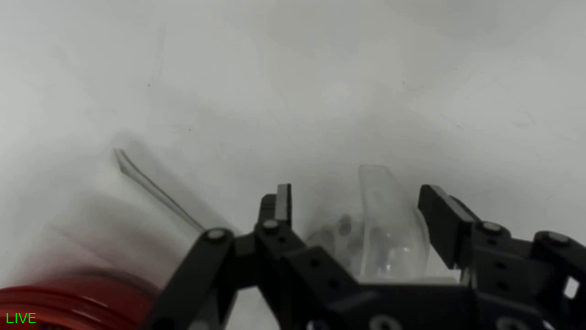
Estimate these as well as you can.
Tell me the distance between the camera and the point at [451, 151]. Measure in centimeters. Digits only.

21.2

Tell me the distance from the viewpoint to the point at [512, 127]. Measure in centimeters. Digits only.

20.5

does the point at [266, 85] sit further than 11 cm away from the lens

Yes.

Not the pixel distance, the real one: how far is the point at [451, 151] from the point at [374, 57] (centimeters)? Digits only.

7.7

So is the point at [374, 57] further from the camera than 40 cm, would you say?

No.

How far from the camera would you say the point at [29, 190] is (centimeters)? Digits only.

23.1

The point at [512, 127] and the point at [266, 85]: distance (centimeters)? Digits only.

15.3

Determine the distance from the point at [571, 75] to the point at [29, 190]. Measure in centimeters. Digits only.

35.0

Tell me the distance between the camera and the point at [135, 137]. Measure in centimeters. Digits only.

21.6

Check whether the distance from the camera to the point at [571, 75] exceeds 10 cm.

Yes.

